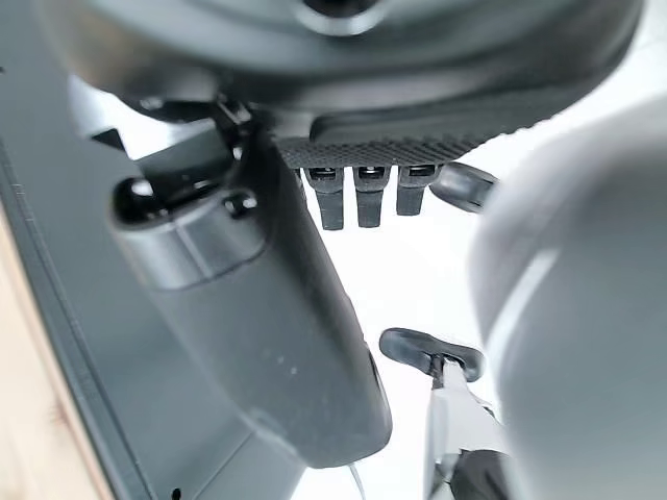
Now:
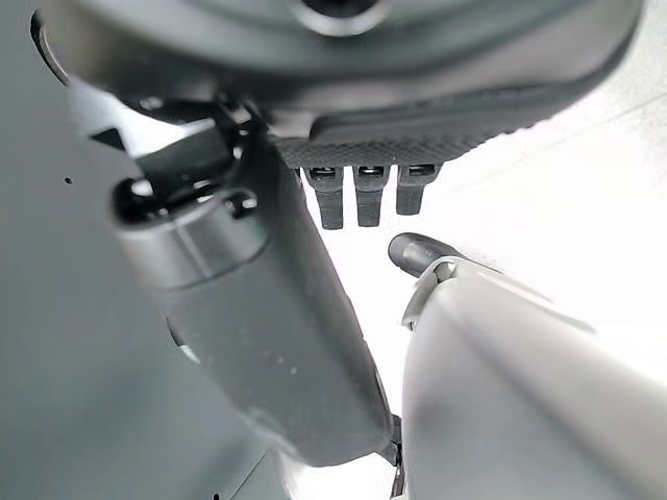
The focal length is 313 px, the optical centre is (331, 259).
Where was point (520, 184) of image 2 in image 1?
hidden
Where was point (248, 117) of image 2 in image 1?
on the gripper
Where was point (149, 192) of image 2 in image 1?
on the gripper
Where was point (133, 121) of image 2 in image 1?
on the gripper
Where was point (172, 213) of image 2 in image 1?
on the gripper
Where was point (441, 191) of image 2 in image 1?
hidden
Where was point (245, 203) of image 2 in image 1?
on the gripper
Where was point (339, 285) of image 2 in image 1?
on the gripper
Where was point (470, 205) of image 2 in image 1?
hidden
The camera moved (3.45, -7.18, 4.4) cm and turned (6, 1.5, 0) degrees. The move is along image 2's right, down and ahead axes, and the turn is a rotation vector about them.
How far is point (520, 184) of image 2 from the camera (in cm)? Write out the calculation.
In image 1: hidden, so can't triangulate
Estimated depth: about 52.0 cm
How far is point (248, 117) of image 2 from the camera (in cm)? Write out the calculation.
In image 1: it moves with the camera, so can't triangulate
Estimated depth: about 6.0 cm
